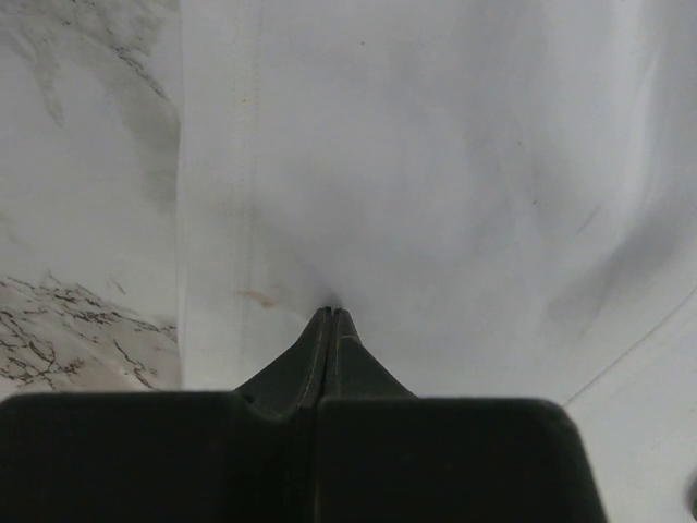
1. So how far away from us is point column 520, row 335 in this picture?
The depth is 15.6cm.
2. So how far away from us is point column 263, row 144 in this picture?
The depth is 13.2cm.
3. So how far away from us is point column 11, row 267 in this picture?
The depth is 15.4cm.
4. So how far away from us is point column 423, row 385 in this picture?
The depth is 16.7cm.
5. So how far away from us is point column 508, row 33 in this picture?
The depth is 11.6cm.
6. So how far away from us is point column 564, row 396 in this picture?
The depth is 16.6cm.
